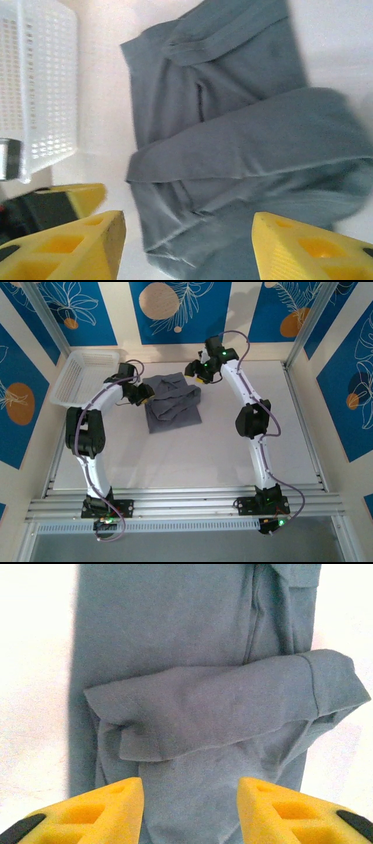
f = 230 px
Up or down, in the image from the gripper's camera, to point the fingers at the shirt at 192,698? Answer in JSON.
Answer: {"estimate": "up"}
